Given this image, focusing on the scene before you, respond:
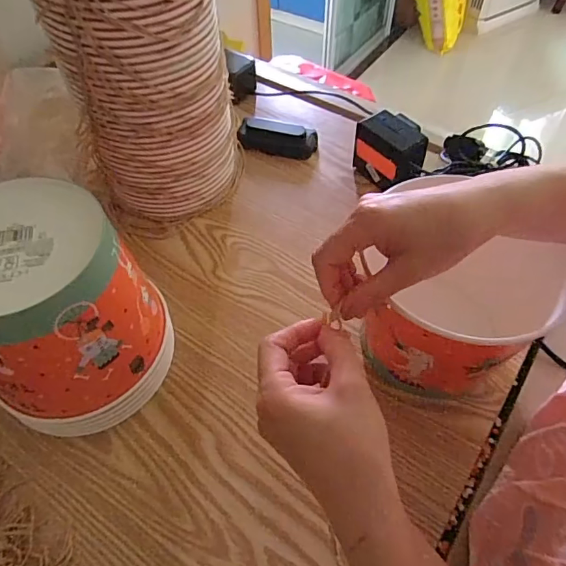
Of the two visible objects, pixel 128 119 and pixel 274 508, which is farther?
pixel 128 119

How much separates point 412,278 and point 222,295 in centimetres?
24.6

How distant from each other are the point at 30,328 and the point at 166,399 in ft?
0.514

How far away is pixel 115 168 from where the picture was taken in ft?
1.658

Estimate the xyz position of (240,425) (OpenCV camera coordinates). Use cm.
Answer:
(-3.8, 12.6, 41.2)

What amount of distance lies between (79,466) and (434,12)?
93.80 inches

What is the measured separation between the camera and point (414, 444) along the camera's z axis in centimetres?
40.3

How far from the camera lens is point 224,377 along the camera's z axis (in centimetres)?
43.9

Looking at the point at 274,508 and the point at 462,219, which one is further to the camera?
the point at 274,508

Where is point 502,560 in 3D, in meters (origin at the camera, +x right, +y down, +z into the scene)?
(0.152, 0.192, 0.324)

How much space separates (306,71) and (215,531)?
0.994m

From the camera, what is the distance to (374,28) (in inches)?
85.65

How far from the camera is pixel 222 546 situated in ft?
1.169

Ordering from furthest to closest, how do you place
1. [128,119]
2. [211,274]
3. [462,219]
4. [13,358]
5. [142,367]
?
[211,274], [128,119], [142,367], [13,358], [462,219]

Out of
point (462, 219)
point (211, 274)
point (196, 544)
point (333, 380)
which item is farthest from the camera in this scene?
point (211, 274)

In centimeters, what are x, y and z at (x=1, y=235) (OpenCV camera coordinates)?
(-20.4, -3.4, 33.9)

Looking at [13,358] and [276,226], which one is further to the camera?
[276,226]

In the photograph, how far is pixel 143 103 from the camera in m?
0.441

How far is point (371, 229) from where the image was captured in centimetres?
29.2

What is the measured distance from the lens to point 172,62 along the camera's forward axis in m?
0.421

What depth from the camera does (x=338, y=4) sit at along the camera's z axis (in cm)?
197.8

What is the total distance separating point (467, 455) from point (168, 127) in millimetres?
414

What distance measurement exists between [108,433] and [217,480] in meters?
0.105
